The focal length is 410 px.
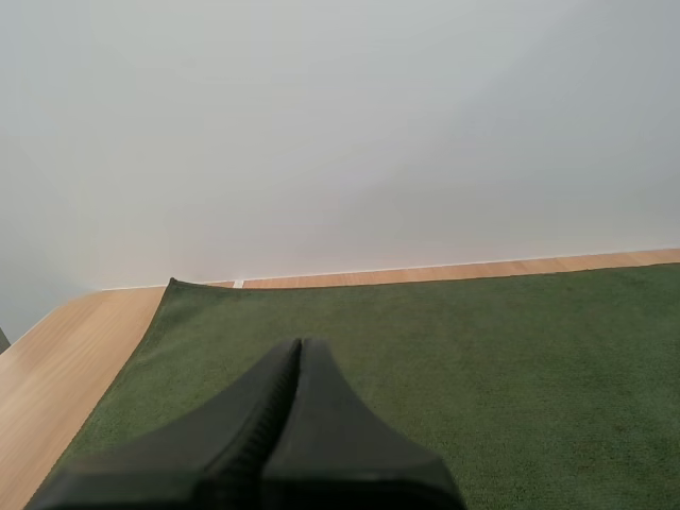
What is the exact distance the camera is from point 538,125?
426 mm

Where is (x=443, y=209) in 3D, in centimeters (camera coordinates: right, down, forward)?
(10.8, -4.9, 46.8)

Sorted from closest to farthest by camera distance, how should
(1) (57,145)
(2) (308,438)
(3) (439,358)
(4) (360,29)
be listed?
(2) (308,438) < (3) (439,358) < (4) (360,29) < (1) (57,145)

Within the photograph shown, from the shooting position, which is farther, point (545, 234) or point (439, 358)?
point (545, 234)

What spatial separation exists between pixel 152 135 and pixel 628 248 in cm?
55.5

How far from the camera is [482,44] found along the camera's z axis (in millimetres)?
391

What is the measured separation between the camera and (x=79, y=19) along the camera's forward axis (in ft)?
1.242

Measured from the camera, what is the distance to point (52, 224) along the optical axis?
473mm

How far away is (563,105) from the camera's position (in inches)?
16.39

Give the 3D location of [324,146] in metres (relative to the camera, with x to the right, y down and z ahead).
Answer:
(-0.025, -0.113, 0.434)

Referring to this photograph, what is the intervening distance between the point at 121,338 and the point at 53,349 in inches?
2.61

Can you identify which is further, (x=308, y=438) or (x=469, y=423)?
(x=469, y=423)

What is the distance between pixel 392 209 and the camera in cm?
46.8

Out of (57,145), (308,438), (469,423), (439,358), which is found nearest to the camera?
(308,438)

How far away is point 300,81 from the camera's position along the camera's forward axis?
0.404 meters

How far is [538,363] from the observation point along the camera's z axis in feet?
1.082

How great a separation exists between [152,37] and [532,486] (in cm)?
47.2

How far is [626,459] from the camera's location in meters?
0.250

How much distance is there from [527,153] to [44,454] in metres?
0.502

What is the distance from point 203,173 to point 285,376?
1.292ft

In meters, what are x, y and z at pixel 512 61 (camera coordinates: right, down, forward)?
(0.160, -0.187, 0.397)

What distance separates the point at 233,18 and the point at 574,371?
0.424m
